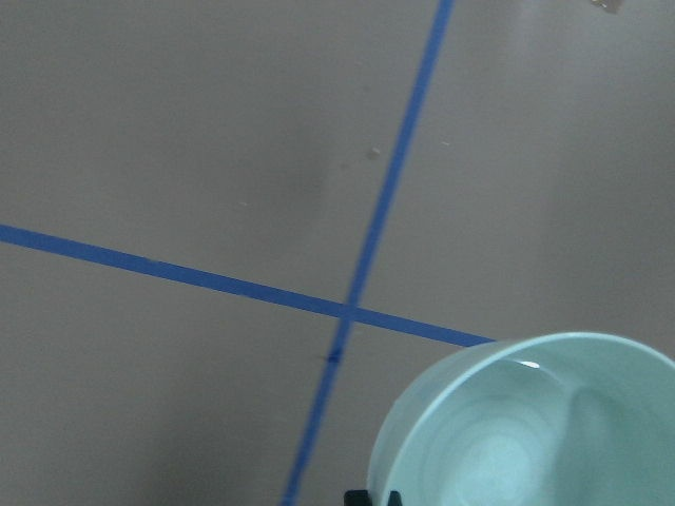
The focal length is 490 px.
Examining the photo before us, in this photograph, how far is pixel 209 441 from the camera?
1.068 ft

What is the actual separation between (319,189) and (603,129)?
21.8cm

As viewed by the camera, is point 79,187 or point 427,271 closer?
point 79,187

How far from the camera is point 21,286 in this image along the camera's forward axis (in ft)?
0.957

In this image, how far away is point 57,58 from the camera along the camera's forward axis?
0.282 metres

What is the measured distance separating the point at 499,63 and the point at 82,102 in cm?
27.0

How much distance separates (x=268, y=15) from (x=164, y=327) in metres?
0.207

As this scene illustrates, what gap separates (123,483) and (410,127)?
11.86 inches

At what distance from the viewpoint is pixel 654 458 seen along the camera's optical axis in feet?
0.605

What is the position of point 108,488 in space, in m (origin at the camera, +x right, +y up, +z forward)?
(-0.148, -0.151, 0.315)

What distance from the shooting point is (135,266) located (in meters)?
0.304

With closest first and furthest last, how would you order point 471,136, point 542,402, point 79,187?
point 542,402 → point 79,187 → point 471,136

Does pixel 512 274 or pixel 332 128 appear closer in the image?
pixel 332 128

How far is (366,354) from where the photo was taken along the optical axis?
34.2 centimetres

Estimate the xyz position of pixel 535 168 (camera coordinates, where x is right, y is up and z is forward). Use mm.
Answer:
(142, 63, 353)

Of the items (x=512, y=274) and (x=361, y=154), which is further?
(x=512, y=274)

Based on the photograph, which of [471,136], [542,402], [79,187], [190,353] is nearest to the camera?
[542,402]

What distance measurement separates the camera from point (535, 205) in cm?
35.6

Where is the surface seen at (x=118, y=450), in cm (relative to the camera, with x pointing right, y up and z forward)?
(-14.1, -12.6, 31.4)

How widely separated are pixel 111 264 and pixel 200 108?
11.1cm

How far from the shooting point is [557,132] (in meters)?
0.354

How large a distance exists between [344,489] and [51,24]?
13.85 inches

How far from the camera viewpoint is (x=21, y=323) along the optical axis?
29.4 cm
